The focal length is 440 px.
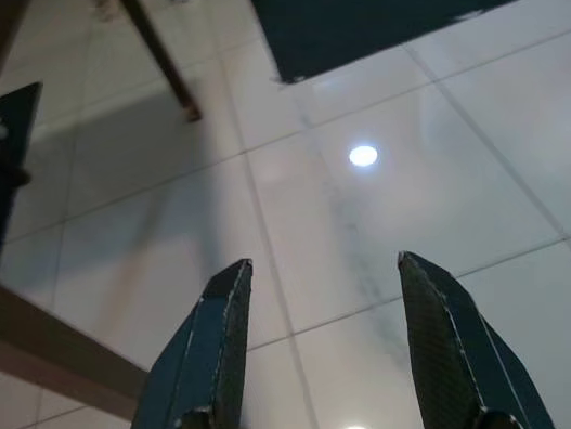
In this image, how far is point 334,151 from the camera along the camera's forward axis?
106.5 cm

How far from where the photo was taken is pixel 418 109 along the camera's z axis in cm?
106.6

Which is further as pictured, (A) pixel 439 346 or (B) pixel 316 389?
(B) pixel 316 389

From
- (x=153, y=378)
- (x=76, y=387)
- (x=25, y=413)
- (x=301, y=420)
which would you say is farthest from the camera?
(x=25, y=413)

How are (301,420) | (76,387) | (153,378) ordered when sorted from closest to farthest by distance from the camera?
1. (153,378)
2. (76,387)
3. (301,420)

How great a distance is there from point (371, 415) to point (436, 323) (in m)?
0.699

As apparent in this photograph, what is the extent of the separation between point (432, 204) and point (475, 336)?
2.848ft

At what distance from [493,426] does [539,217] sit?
87.9cm

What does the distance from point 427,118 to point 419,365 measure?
1.031m

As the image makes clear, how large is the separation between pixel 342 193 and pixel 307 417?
46.6 centimetres

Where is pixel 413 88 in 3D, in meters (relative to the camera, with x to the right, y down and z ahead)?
(0.324, -0.320, 1.117)

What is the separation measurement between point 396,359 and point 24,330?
0.587 metres

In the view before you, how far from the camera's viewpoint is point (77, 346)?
1.277 ft

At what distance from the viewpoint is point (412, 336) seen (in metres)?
0.103

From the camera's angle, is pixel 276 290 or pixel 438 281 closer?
pixel 438 281

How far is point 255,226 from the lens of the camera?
3.264ft

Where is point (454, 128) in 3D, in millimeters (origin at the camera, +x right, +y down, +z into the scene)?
(384, -196, 1000)

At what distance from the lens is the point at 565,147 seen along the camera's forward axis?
0.890 meters

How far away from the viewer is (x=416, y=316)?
95 millimetres

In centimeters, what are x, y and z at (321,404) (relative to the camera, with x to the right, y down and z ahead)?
(6.0, 31.8, 73.8)

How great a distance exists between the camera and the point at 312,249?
918 millimetres

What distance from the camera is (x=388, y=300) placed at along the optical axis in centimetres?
81.2
